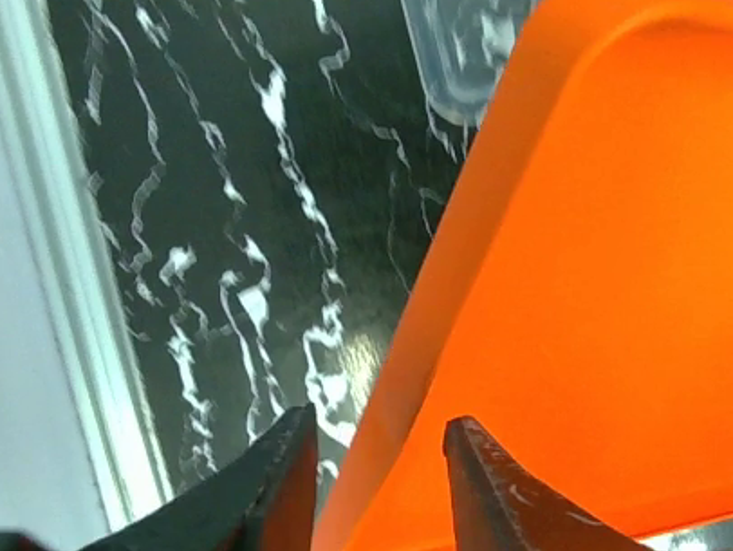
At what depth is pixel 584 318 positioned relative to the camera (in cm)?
16.5

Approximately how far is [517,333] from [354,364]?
22.3 cm

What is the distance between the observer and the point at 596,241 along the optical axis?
0.148 m

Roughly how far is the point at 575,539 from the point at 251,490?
1.74 inches

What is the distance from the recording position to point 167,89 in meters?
0.395

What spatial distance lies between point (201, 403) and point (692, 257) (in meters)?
0.289

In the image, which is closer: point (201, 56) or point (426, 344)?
point (426, 344)

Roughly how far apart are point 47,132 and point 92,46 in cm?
5.4

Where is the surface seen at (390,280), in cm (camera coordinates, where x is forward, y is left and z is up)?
(37.7, -1.3, -0.3)

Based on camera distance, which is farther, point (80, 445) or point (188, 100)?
point (80, 445)

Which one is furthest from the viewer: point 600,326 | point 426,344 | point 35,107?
point 35,107

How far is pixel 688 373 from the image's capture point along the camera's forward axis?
0.666 feet

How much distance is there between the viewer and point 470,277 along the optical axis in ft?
0.418

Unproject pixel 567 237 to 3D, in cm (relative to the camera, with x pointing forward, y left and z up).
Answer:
(14.4, -4.1, 0.8)

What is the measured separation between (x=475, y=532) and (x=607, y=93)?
0.078m

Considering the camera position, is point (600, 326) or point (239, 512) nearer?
point (239, 512)

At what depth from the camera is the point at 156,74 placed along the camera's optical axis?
0.396m

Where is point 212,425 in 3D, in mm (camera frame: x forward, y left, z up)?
(385, 85, -83)

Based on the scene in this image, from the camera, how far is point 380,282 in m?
0.378

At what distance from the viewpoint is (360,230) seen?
1.248ft

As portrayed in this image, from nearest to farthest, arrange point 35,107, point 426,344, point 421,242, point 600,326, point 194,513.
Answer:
point 194,513, point 426,344, point 600,326, point 421,242, point 35,107

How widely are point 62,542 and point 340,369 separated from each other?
0.185m

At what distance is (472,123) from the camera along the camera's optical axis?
1.229 ft
